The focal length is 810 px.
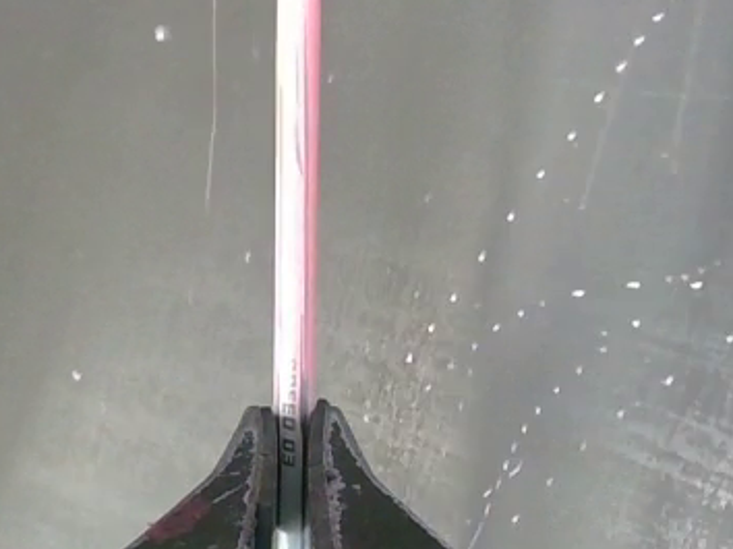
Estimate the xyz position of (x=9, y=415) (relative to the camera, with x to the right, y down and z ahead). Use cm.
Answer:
(-13.3, 5.3, 29.3)

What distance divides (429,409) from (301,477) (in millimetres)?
153

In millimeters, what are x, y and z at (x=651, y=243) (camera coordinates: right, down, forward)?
(84, -9, 246)

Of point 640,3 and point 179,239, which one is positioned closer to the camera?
point 640,3

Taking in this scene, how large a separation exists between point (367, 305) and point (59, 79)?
0.463 feet

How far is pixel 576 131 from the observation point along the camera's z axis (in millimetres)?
251

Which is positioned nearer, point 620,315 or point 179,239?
point 620,315

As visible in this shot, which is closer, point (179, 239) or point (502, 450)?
point (502, 450)

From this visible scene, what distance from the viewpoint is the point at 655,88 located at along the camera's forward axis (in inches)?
9.72

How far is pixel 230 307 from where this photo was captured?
27.5 centimetres

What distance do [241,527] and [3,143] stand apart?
25.3 centimetres

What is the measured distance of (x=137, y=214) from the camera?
0.930 ft

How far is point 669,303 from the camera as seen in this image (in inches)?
9.61

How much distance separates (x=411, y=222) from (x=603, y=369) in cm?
7.4

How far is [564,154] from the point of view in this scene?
252 mm

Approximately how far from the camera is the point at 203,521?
0.298 feet

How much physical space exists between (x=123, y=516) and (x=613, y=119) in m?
0.211

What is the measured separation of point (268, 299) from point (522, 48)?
11.3cm

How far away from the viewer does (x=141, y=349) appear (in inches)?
11.09

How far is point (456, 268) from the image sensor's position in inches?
10.17

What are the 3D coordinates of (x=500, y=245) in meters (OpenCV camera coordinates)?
(0.041, -0.009, 0.256)
